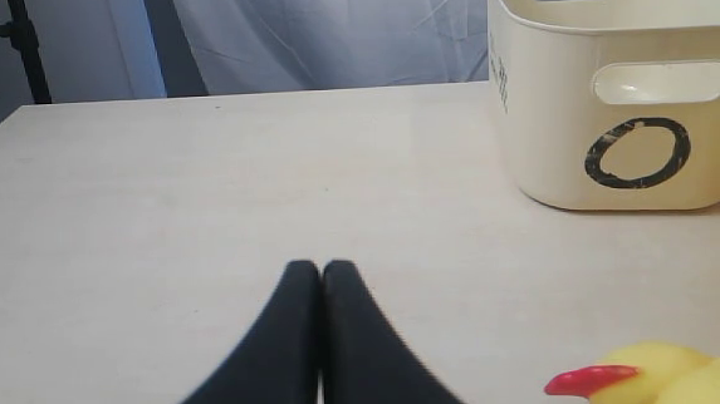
**Am I supposed to move up or down in my camera frame to point at the rubber chicken located at (657, 389)? Answer in a sentence.**
Shift down, then it points at the rubber chicken located at (657, 389).

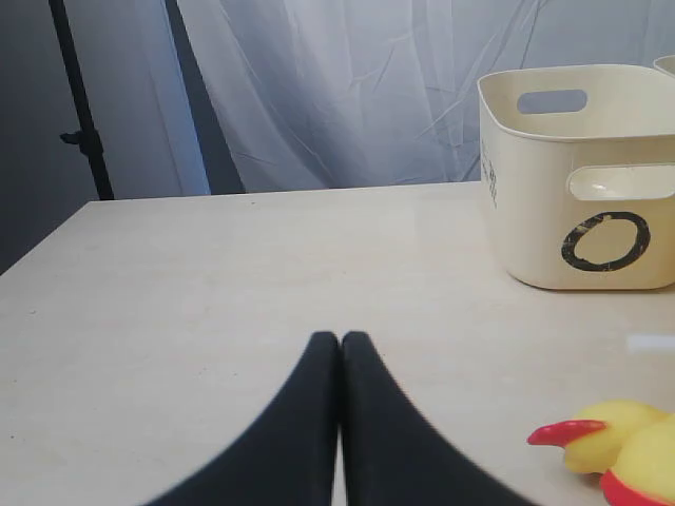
**Am I supposed to move up or down in my camera frame to point at the rubber chicken located at (622, 440)? Answer in a sentence.**
Shift down, then it points at the rubber chicken located at (622, 440).

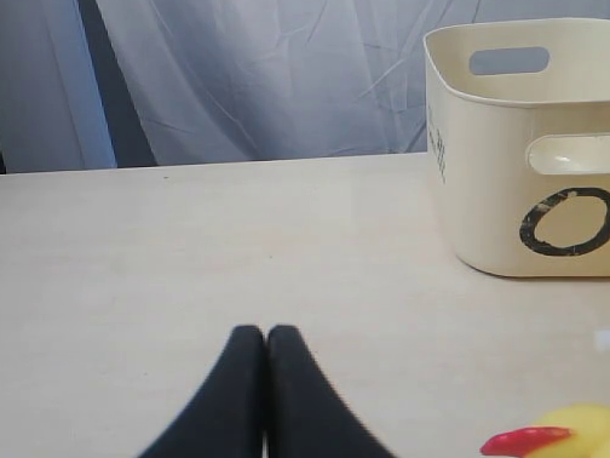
**Am I supposed to move up or down in my camera frame to point at the rubber chicken located at (590, 450)? Answer in a sentence.**
Shift down, then it points at the rubber chicken located at (590, 450).

